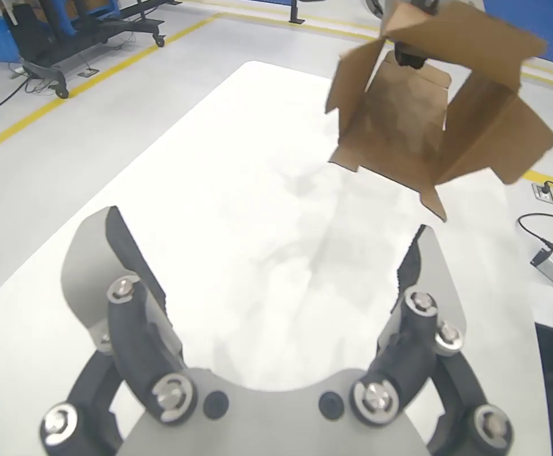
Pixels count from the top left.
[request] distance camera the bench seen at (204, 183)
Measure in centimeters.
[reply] Around 40.5 centimeters.
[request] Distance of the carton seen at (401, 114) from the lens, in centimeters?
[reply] Around 23.8 centimeters.
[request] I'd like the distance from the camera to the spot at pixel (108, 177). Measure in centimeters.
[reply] Around 124.1 centimeters.
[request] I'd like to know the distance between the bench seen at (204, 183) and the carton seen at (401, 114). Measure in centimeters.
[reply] Around 28.0 centimeters.
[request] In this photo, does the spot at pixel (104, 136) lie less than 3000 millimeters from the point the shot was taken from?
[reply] Yes.
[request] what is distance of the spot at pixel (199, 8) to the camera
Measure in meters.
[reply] Around 2.853 meters.
